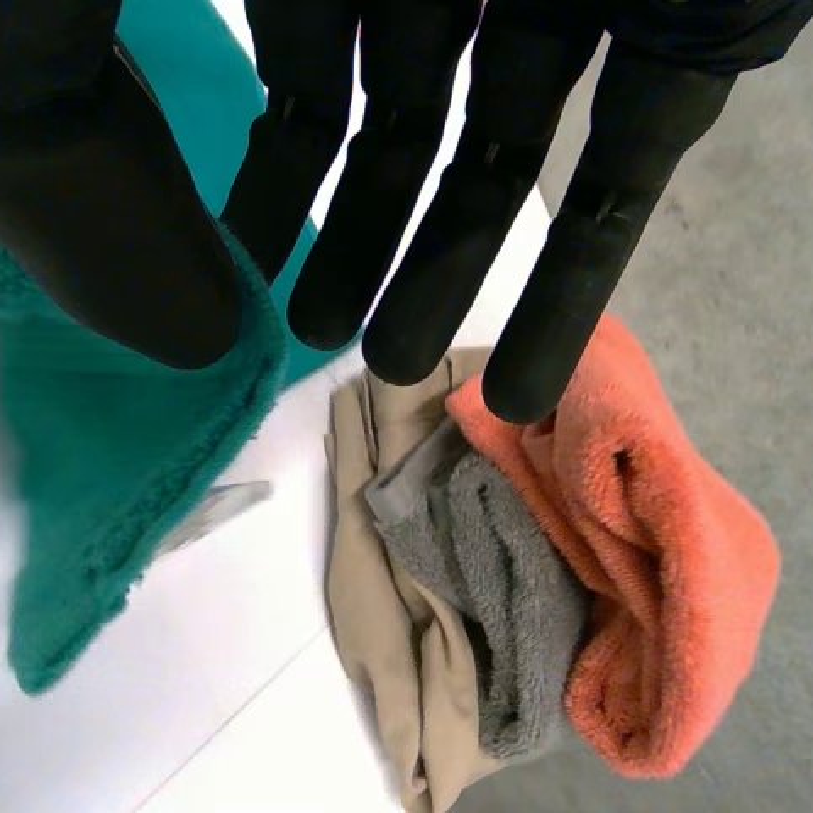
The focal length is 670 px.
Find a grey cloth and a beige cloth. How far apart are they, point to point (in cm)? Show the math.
Grey cloth: pixel (461, 529), depth ~ 31.2 cm
Beige cloth: pixel (403, 644), depth ~ 34.2 cm
Offset across the image ~ 6.9 cm
Depth offset = 34.2 - 31.2 = 3.0 cm
Total distance = sqrt(offset across the image**2 + depth offset**2) = sqrt(6.9**2 + 3.0**2) = 7.5 cm
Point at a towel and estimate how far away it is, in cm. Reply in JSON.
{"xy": [659, 537], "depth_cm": 24.0}
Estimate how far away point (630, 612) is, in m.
0.279
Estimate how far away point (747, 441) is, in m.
0.626
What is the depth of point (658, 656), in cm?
26.0
